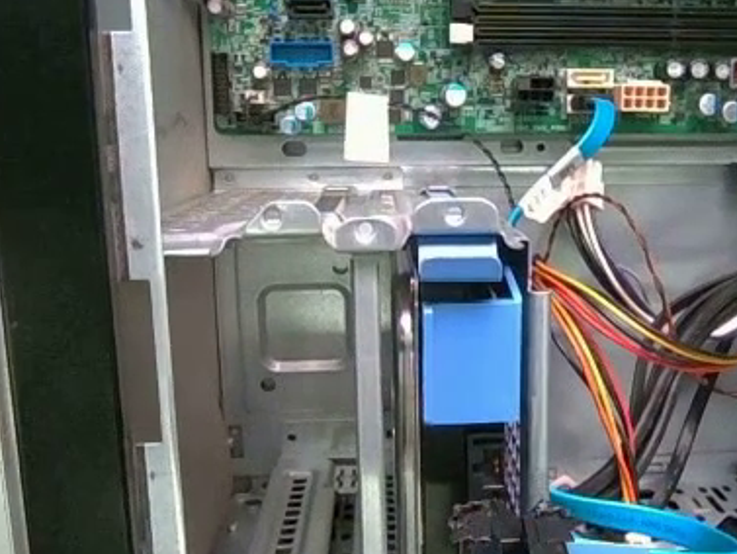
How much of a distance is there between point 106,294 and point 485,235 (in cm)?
7.3

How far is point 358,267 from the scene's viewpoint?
16.3 centimetres

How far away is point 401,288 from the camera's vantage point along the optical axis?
168 millimetres

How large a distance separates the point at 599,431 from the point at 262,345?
5.79 inches

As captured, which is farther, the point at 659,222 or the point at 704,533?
the point at 659,222

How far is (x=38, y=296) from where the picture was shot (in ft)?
0.475

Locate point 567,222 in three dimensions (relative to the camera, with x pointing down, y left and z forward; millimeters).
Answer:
(-22, -79, 299)

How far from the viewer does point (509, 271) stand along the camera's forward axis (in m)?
0.169

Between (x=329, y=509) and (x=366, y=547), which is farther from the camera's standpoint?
(x=329, y=509)

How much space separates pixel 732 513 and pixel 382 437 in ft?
0.673

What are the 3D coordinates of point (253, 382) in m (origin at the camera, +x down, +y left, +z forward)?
(0.044, 0.047, 0.329)

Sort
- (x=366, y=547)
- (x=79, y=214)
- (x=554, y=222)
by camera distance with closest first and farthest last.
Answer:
(x=79, y=214), (x=366, y=547), (x=554, y=222)

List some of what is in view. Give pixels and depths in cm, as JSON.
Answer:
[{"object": "disk", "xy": [468, 349], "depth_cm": 16.2}]

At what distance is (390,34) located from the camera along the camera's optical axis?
286 millimetres

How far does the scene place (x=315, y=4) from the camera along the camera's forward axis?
0.923 feet

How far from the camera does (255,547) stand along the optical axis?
26.5 cm

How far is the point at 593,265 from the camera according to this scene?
288 mm

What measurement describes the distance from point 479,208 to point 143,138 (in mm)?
65
